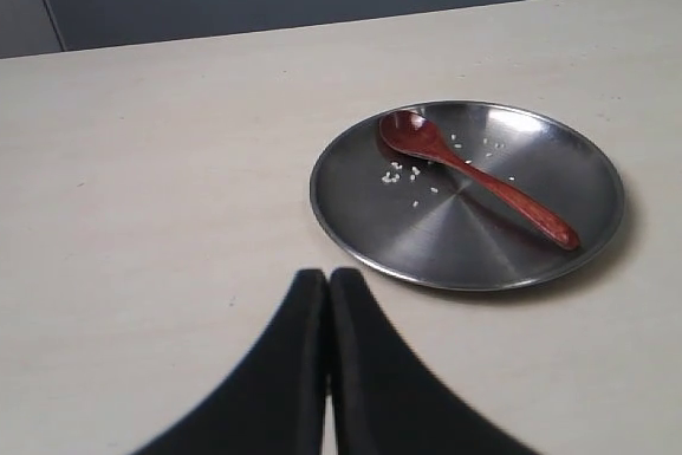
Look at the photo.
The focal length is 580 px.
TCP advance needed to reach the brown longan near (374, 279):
Not in view.
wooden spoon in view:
Yes.
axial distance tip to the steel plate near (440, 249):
21.1 cm.
